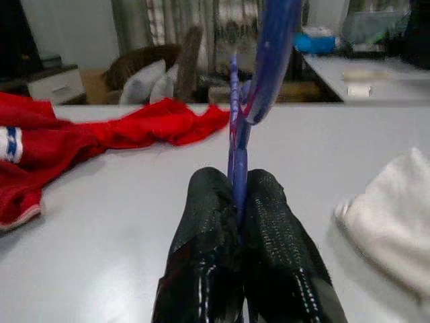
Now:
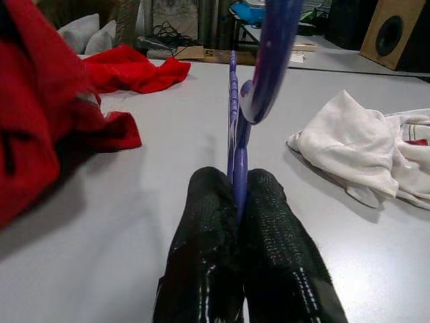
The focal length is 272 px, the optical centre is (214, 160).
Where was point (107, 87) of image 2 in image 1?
[143, 142]
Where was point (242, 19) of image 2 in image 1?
[301, 50]
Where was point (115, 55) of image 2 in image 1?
[156, 108]
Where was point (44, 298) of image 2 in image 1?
out of view
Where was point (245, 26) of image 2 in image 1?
[305, 57]
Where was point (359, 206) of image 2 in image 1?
out of view
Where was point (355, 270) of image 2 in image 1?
out of view
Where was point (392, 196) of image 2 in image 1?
out of view
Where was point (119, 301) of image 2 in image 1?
out of view
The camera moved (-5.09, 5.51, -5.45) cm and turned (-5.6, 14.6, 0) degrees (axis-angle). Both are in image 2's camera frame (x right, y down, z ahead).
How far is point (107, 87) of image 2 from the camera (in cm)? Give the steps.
Match in image 1: (143, 142)
Lens distortion: small
Corrected for the turn = (143, 142) rotated by (5.6, -14.6, 0) degrees = (60, 111)
Shift in x = 60 - 107 = -47 px
Pixels from centre = 60 - 214 = -154 px
Depth = (focal length × move right - pixels from centre × move ahead) / shift = (272 × (-5.09) - (-154) × (-5.45)) / (-47) = (-1384.48 - 839.3) / (-47) = -2223.78 / (-47) = 47.3 cm
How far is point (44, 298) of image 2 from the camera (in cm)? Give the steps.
Match in image 1: out of view, so can't triangulate
Depth by eye ≈ 18.0 cm
